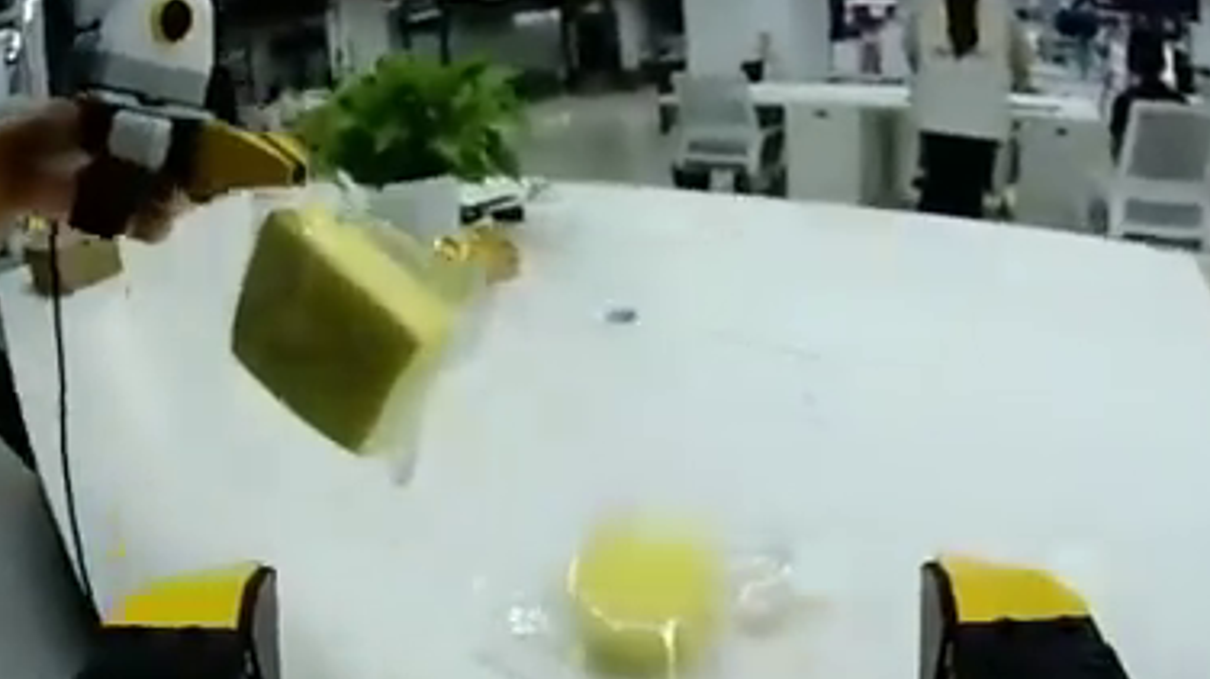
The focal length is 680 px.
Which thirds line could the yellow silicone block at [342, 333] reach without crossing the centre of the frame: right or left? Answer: Left.
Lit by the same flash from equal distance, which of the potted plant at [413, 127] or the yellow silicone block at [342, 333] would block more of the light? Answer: The potted plant.
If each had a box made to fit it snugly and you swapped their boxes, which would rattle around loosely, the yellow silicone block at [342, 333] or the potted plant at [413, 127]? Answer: The yellow silicone block.
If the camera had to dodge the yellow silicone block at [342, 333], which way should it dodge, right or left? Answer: Right.
